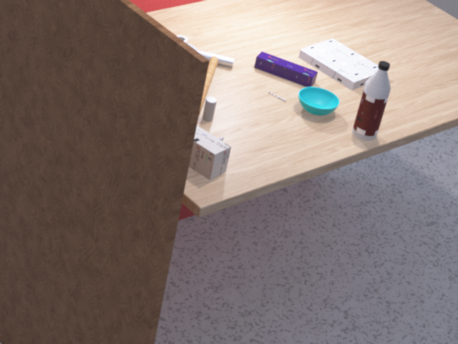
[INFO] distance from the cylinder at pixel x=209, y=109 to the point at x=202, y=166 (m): 0.25
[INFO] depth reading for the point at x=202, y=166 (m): 2.84
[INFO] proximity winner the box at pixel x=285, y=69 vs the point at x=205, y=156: point at x=205, y=156
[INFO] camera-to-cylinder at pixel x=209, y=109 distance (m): 3.04
